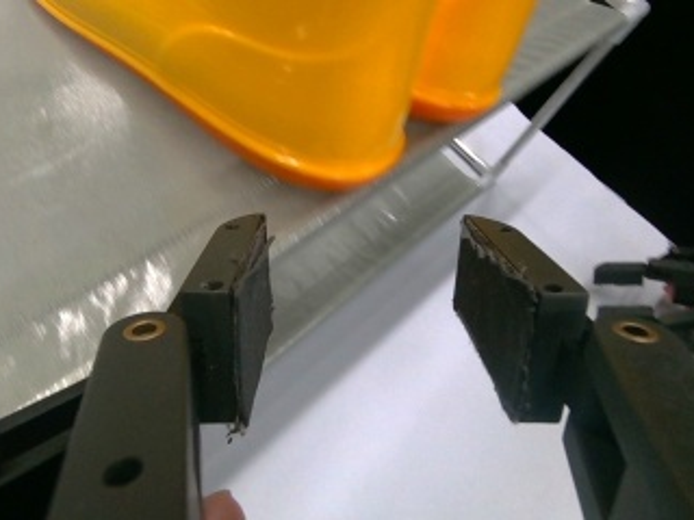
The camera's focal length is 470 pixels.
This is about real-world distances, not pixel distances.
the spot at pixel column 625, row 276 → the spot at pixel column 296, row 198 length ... 15 inches
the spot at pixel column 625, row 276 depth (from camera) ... 17 inches
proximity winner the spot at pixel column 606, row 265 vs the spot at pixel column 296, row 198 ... the spot at pixel column 296, row 198
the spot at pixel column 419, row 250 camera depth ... 16 inches
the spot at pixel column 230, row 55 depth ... 6 inches
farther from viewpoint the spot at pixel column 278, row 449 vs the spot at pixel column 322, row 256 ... the spot at pixel column 322, row 256
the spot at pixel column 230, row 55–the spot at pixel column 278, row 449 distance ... 9 inches
